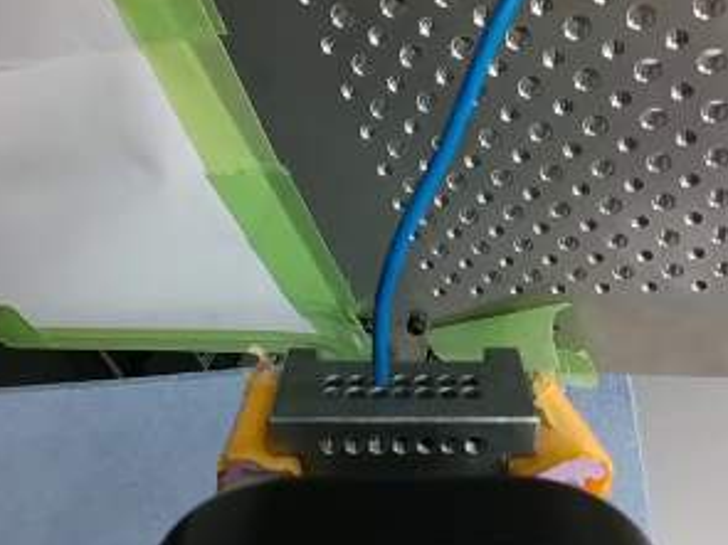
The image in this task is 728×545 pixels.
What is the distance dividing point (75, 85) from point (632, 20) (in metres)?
0.241

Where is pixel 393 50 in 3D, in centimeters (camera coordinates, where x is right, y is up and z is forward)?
(1.1, 8.2, 27.6)

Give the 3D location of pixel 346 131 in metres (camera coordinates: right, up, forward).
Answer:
(-0.007, 0.059, 0.313)

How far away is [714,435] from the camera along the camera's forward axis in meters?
0.434

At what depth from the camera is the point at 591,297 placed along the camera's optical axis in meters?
0.346

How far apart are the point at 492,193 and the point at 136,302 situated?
26.3 centimetres

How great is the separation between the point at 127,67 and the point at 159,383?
24.4 centimetres

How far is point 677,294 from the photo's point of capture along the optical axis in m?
0.329

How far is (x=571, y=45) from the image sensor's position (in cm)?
25.4

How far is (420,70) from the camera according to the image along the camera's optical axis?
0.917 ft

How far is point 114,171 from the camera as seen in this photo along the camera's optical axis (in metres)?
0.383

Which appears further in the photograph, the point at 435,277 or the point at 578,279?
the point at 435,277

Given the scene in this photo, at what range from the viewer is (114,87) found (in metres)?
0.336

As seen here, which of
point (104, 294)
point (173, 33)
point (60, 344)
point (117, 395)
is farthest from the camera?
point (60, 344)

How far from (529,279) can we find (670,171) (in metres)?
0.090

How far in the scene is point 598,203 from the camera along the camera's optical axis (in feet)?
0.991

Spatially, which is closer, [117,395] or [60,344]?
[117,395]

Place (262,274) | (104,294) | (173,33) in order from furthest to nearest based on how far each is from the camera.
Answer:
(104,294) → (262,274) → (173,33)

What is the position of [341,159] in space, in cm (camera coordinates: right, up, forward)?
(-1.0, 4.9, 32.6)

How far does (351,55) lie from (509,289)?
14.0 centimetres

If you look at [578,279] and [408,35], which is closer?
[408,35]

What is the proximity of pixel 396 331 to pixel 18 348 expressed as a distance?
13.34 inches

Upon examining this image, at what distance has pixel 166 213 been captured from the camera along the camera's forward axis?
39.4 cm
